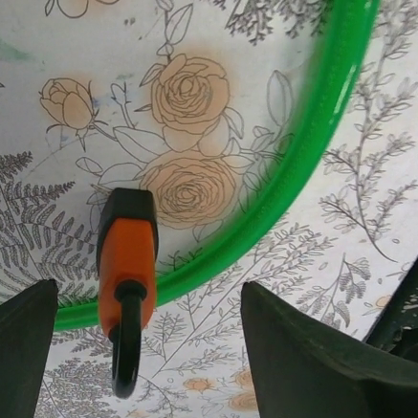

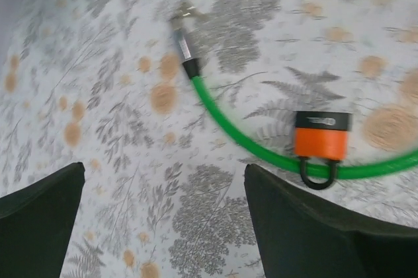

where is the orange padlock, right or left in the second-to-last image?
left
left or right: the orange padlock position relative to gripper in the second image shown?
right
